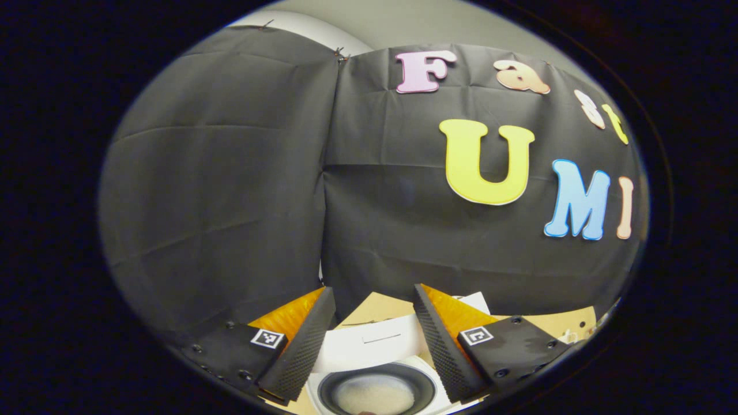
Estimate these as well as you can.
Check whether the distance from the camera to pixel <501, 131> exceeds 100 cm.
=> no
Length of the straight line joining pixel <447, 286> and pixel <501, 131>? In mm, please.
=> 706 mm or so.
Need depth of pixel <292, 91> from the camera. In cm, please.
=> Maybe 62 cm.
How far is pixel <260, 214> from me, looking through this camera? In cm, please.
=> 64 cm.
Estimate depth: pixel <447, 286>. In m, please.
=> The depth is 0.64 m.
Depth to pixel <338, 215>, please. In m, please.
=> Somewhere near 0.86 m.
